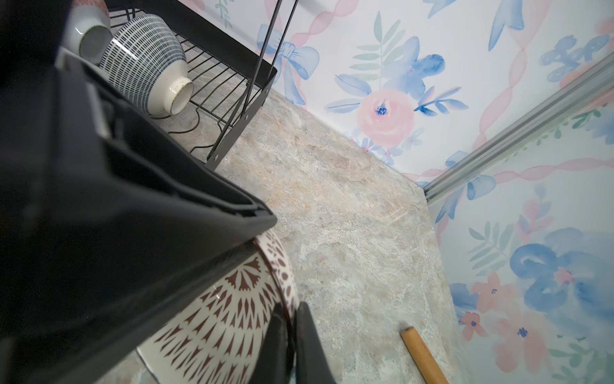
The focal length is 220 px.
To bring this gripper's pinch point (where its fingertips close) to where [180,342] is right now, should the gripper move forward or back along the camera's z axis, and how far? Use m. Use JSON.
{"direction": "forward", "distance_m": 0.034}

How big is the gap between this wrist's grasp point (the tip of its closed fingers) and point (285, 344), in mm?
28

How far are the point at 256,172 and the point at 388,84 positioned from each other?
0.36m

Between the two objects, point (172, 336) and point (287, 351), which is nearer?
point (287, 351)

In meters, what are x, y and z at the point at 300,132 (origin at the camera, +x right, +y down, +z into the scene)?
(0.015, -0.122, 0.469)

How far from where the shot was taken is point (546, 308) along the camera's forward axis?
32.8 centimetres

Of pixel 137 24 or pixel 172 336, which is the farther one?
pixel 137 24

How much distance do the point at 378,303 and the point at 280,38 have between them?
51.2 centimetres

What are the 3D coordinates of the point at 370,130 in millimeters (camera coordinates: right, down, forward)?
(198, -149, 554)

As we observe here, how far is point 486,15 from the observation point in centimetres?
38.1

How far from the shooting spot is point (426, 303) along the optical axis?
36.6 cm

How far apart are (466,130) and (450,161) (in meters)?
0.08

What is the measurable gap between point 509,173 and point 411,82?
28.0 centimetres

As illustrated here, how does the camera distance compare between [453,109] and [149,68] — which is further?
[453,109]

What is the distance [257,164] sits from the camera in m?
0.36

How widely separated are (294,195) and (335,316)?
0.17 m

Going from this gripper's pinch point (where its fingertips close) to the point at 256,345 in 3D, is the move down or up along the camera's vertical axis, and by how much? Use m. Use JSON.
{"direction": "down", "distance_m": 0.029}

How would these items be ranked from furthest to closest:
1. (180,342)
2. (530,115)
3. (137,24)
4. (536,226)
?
(530,115), (536,226), (137,24), (180,342)

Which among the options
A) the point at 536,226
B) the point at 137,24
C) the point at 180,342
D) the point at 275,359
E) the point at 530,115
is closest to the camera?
the point at 275,359

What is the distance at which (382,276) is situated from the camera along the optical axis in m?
0.35

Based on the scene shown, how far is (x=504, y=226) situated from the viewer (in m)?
0.42

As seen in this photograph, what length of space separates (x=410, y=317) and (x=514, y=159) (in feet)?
1.34

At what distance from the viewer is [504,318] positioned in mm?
365

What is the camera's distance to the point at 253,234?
0.08 metres

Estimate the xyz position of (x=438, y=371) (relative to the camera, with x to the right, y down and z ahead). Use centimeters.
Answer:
(18.9, 21.7, 27.8)

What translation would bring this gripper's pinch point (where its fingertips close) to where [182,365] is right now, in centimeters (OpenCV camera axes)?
(-6.5, 4.4, 3.1)

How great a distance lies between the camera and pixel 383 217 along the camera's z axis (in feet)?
1.45
